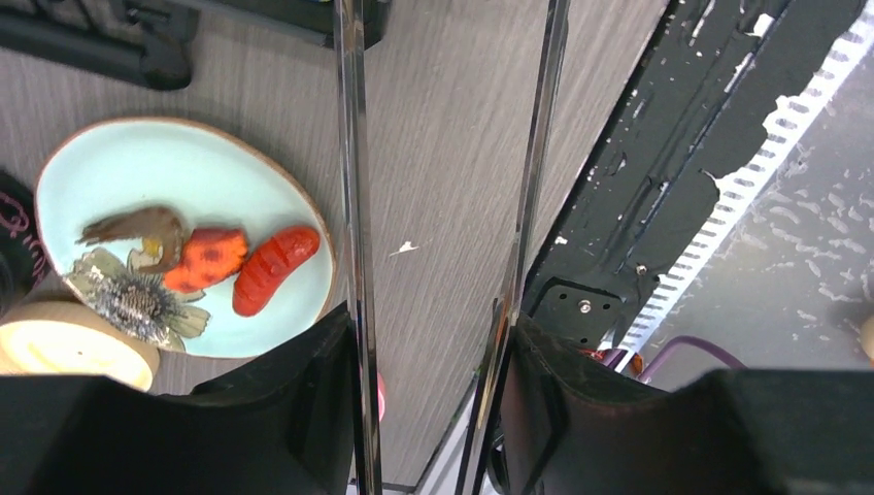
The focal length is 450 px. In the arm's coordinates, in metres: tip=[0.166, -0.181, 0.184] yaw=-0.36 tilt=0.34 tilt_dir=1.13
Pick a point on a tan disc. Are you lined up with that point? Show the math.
Tan disc: pixel (59, 340)
Spot straight below the gripper: (425, 145)
Gap right in the picture: about -0.298 m
Gap up in the picture: about -0.153 m
Picture right, in the arm's axes = (cos(yaw), sin(yaw)) = (cos(-0.36), sin(-0.36)) = (0.936, -0.352)
Picture up, in the arm's axes = (-sin(yaw), cos(yaw)) = (0.352, 0.936)
Move = gap right * picture right + gap up * picture up = -0.298 * (0.936, -0.352) + (-0.153) * (0.352, 0.936) = (-0.333, -0.038) m
New position = tip + move = (0.166, -0.181) + (-0.333, -0.038) = (-0.167, -0.219) m
Length of the move = sqrt((-0.333)^2 + (-0.038)^2) = 0.335 m
Lined up (within 0.02 m)? 0.335 >= 0.02, so no
